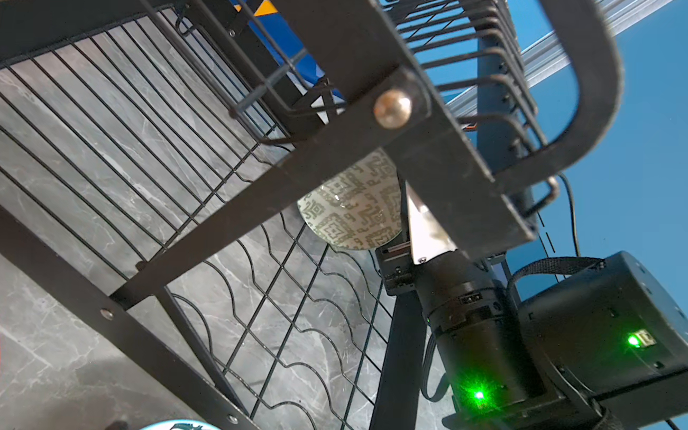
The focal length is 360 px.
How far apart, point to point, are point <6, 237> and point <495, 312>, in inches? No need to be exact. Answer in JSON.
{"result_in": 11}
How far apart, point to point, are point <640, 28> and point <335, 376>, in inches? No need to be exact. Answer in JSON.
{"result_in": 26}
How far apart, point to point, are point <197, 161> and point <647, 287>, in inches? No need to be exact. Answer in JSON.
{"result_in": 13}
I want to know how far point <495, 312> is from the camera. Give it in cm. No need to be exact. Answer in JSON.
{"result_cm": 24}
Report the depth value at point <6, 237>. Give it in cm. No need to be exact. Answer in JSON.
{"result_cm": 17}
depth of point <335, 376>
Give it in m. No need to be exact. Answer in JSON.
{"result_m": 0.36}
